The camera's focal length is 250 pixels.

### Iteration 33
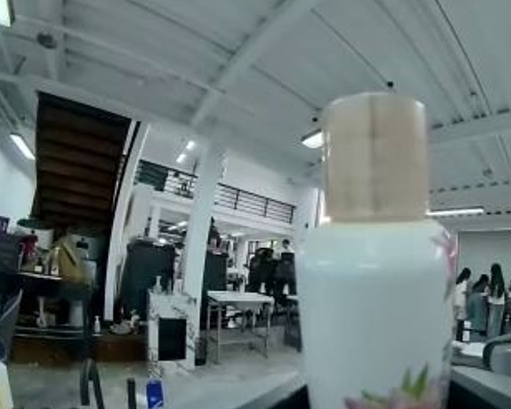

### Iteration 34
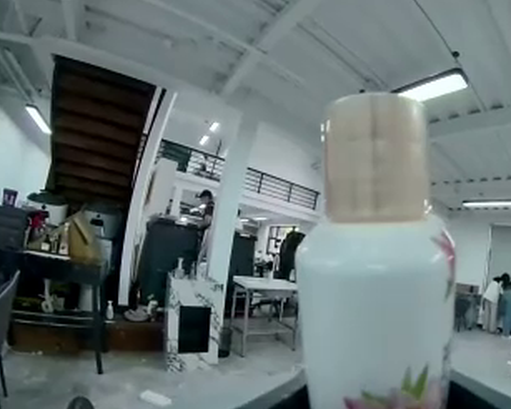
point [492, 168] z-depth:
2.7 metres.
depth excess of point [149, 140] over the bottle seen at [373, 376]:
2.9 metres.
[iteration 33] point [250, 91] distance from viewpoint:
2.7 metres.
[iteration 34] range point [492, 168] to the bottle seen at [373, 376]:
4.3 metres.
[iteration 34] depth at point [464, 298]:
3.7 metres.
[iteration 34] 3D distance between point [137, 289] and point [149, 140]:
1.6 metres.
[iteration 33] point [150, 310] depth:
2.4 metres.
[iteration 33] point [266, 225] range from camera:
7.5 metres.
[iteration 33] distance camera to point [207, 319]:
3.1 metres.
